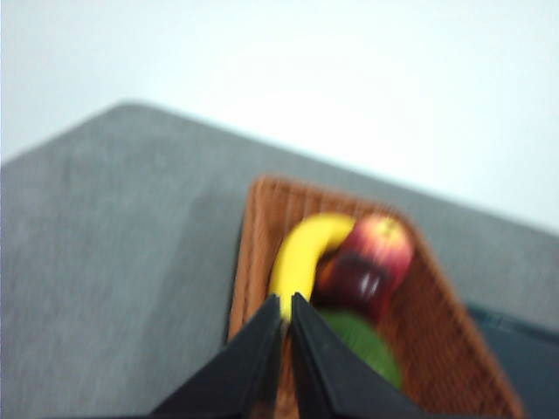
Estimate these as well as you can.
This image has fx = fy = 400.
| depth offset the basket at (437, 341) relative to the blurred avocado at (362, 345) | 6.8 cm. |
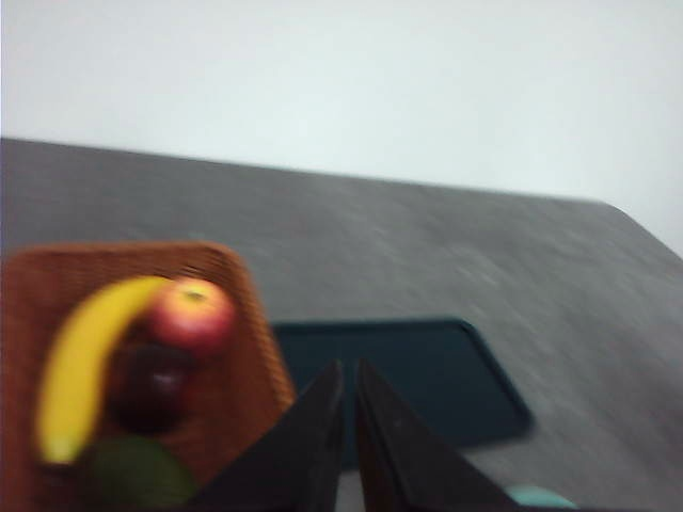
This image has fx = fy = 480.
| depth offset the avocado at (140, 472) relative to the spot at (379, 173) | -56.8 cm. |
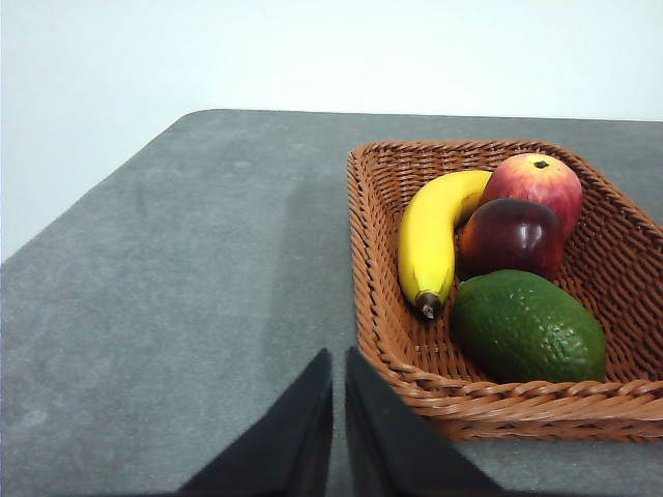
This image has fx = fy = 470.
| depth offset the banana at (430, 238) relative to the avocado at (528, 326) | 8.0 cm. |
